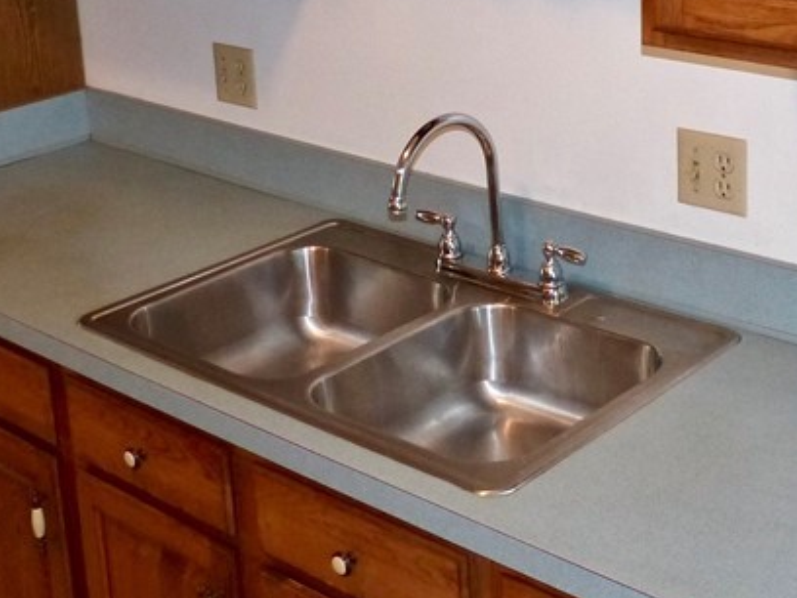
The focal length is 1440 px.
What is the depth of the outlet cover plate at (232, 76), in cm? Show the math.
Opposite edges: (233, 44), (237, 107)
Physical size: about 11.9 cm
Size in the image = sqrt((237 - 233)^2 + (107 - 44)^2) = 63 px
Distance from the camera = focal length * physical size / size in the image = 1440 * 11.9 / 63 = 272.0 cm
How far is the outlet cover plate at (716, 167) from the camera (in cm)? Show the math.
Opposite edges: (711, 132), (711, 211)
Physical size: about 11.4 cm
Size in the image = 211 - 132 = 79 px
Distance from the camera = focal length * physical size / size in the image = 1440 * 11.4 / 79 = 207.8 cm
